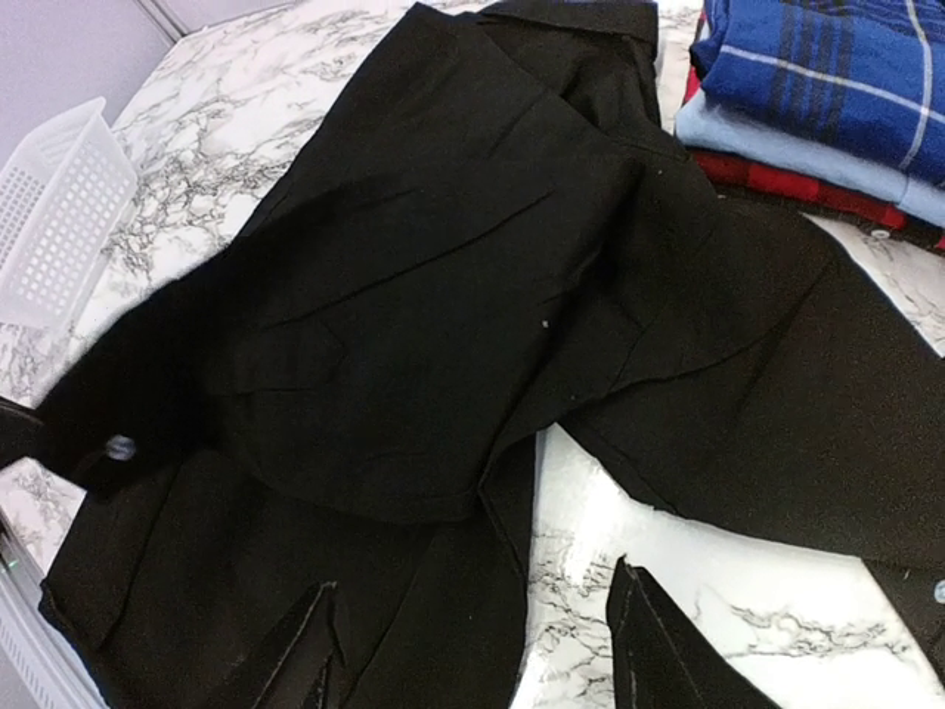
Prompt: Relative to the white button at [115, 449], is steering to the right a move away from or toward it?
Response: away from

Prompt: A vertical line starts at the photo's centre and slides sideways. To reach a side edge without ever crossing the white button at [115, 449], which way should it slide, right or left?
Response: right

